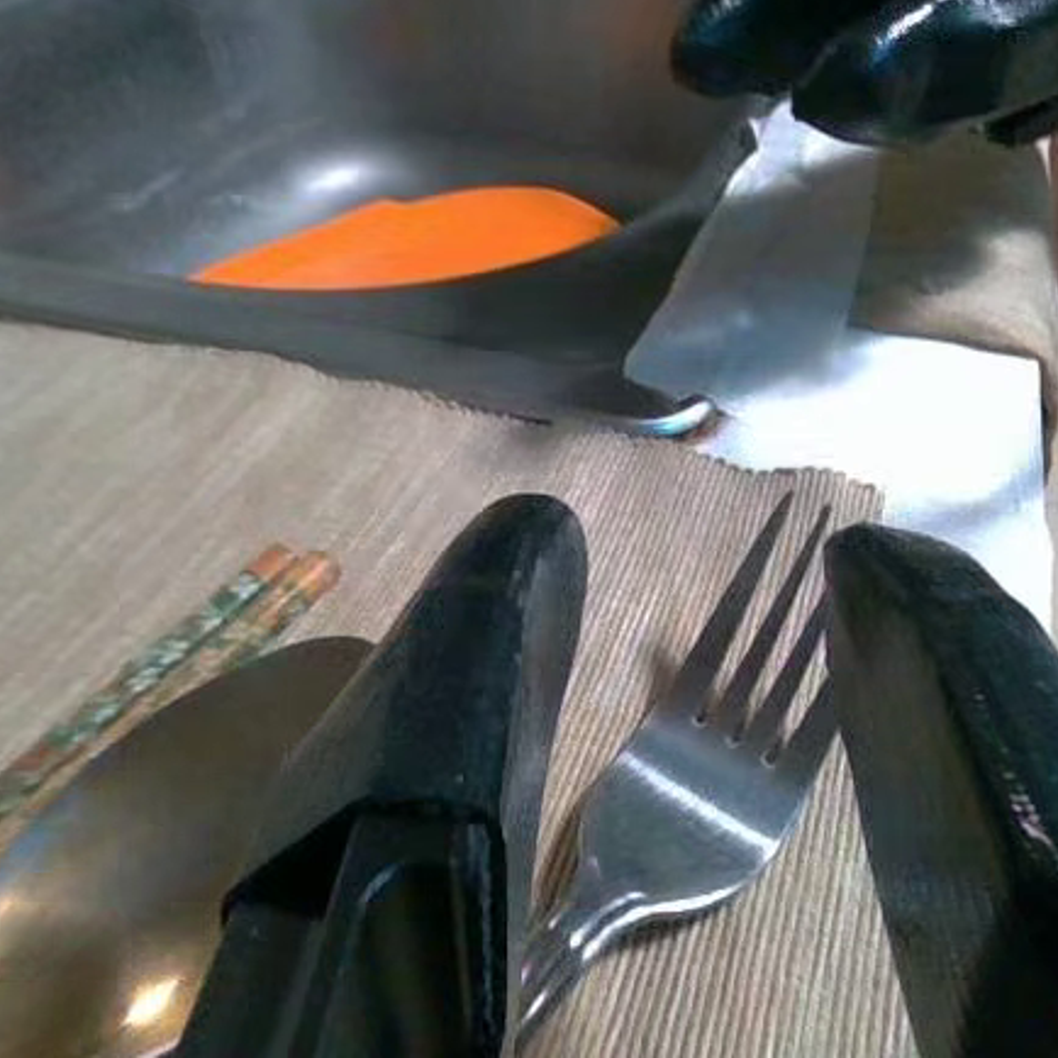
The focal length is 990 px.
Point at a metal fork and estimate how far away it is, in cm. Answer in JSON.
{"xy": [700, 800], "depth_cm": 14.4}
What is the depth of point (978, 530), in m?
0.189
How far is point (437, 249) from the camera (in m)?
0.519
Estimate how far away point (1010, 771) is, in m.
0.063
